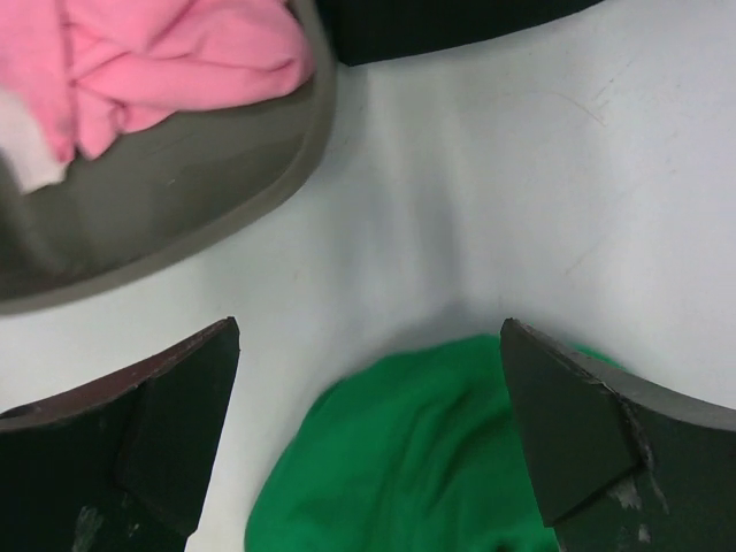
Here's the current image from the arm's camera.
Estimate how far from the lens the spot at pixel column 269, row 101 is.
Answer: Around 27.3 cm
Estimate how far from the lens the spot at pixel column 307, row 263 is.
Answer: Around 27.6 cm
Estimate how far from the lens the spot at pixel column 68, row 247 is.
Answer: Around 30.2 cm
